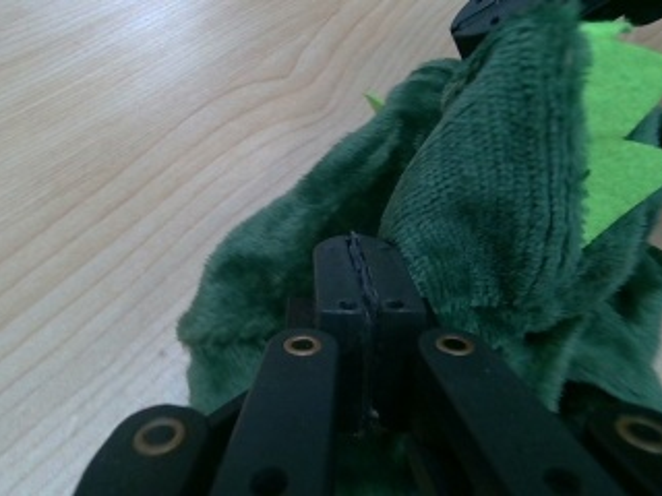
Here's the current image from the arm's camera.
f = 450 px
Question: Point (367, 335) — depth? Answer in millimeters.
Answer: About 79 millimeters from the camera.

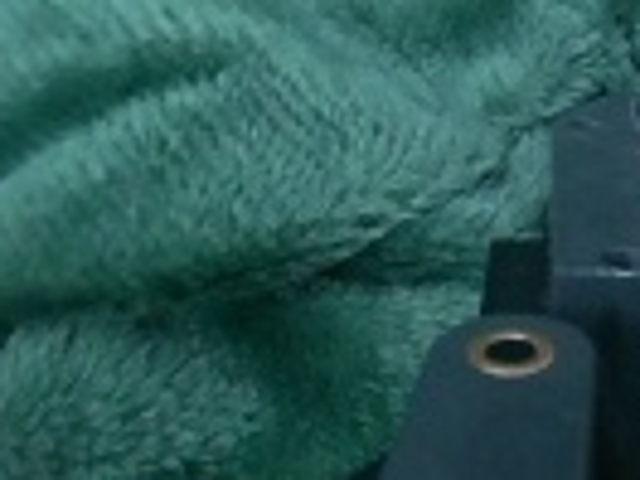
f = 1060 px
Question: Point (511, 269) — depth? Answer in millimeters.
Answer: About 85 millimeters from the camera.

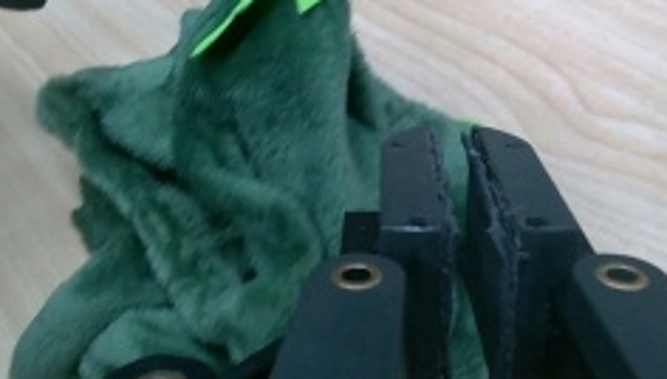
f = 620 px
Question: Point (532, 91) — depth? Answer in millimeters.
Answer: About 228 millimeters from the camera.

